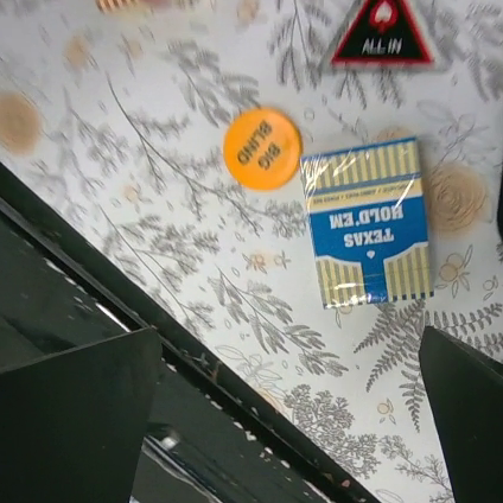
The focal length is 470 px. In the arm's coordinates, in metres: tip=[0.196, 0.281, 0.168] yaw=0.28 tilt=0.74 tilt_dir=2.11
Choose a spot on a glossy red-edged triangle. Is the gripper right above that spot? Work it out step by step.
Glossy red-edged triangle: at (384, 34)
Going straight down, the gripper lands at: (338, 278)
Offset right in the picture ≈ 0.024 m
Offset up in the picture ≈ 0.134 m
Picture right, in the arm's axes = (cos(yaw), sin(yaw)) = (cos(0.28), sin(0.28)) = (0.961, 0.276)
Picture up, in the arm's axes = (-sin(yaw), cos(yaw)) = (-0.276, 0.961)
Move = offset right × picture right + offset up × picture up = 0.024 × (0.961, 0.276) + 0.134 × (-0.276, 0.961) = (-0.014, 0.135) m
Target = tip + move = (0.196, 0.281) + (-0.014, 0.135) = (0.182, 0.416) m
Distance to move = √((-0.014)² + 0.135²) = 0.136 m
Lined up (within 0.02 m)? 0.136 ≥ 0.02, so no
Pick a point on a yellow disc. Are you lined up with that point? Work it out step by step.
Yellow disc: at (263, 141)
Going straight down, the gripper lands at: (338, 278)
Offset right in the picture ≈ -0.047 m
Offset up in the picture ≈ 0.080 m
Picture right, in the arm's axes = (cos(yaw), sin(yaw)) = (cos(0.28), sin(0.28)) = (0.961, 0.276)
Picture up, in the arm's axes = (-sin(yaw), cos(yaw)) = (-0.276, 0.961)
Move = offset right × picture right + offset up × picture up = -0.047 × (0.961, 0.276) + 0.080 × (-0.276, 0.961) = (-0.067, 0.064) m
Target = tip + move = (0.196, 0.281) + (-0.067, 0.064) = (0.129, 0.345) m
Distance to move = √((-0.067)² + 0.064²) = 0.093 m
Lined up (within 0.02 m)? 0.093 ≥ 0.02, so no
